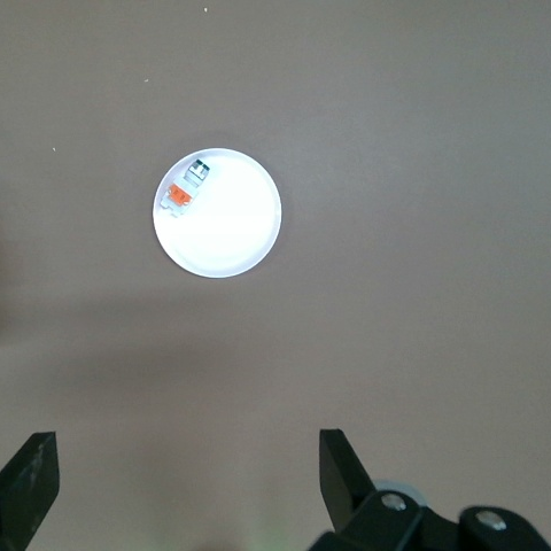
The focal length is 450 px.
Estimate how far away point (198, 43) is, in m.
0.629
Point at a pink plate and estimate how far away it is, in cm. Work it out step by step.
Pixel: (233, 235)
Opposite edges: (171, 259), (263, 167)
Span in pixels = sqrt((263 - 171)^2 + (259 - 167)^2) = 130 px
True span: about 18.7 cm
Depth = focal length * true span / span in pixels = 450 * 18.7 / 130 = 64.7 cm
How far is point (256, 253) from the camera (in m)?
0.653
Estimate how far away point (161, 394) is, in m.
0.692
